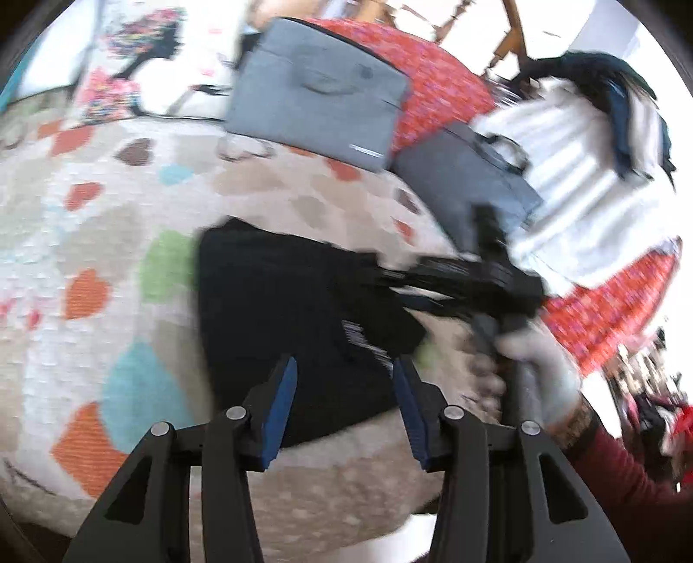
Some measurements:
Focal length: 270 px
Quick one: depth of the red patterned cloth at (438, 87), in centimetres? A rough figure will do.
53 centimetres

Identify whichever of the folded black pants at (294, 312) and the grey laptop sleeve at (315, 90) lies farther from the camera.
The grey laptop sleeve

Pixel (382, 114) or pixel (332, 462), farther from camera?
Pixel (382, 114)

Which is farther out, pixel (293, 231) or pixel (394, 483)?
Pixel (293, 231)

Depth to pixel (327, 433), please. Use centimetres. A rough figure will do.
21 centimetres

